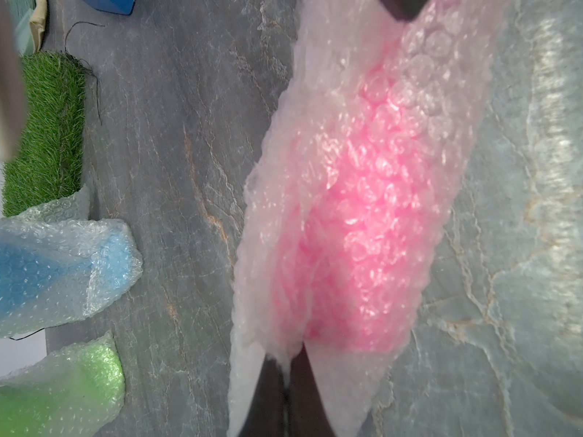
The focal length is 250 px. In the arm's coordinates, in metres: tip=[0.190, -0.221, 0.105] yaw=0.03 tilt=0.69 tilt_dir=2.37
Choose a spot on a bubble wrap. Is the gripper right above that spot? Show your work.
Bubble wrap: at (60, 398)
Spot straight below the gripper: (346, 291)
Error right in the picture ≈ -0.285 m
Error up in the picture ≈ -0.128 m
Picture right, in the arm's axes = (cos(yaw), sin(yaw)) = (cos(0.03), sin(0.03)) = (1.000, 0.030)
Picture up, in the arm's axes = (-sin(yaw), cos(yaw)) = (-0.030, 1.000)
Move = error right × picture right + error up × picture up = -0.285 × (1.000, 0.030) + (-0.128) × (-0.030, 1.000) = (-0.281, -0.137) m
New position = tip + move = (0.190, -0.221) + (-0.281, -0.137) = (-0.091, -0.358) m
Distance to move = √((-0.281)² + (-0.137)²) = 0.313 m
Lined up (within 0.02 m)? 0.313 ≥ 0.02, so no
